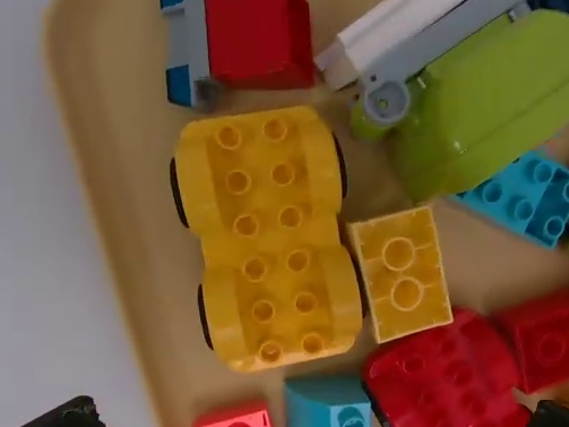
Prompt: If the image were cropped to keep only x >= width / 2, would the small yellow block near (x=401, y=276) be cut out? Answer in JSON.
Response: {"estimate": "no"}

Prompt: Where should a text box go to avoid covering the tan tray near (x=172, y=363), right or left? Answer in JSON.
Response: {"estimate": "right"}

